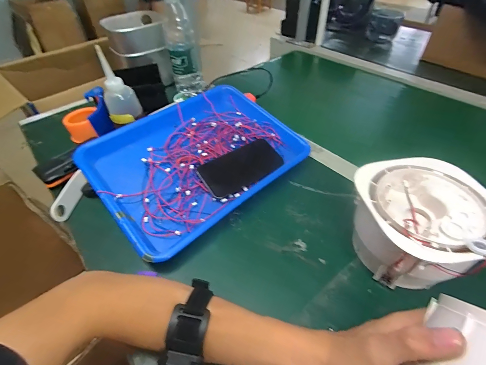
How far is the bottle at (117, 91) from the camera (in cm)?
48.1
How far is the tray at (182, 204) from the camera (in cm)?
44.5
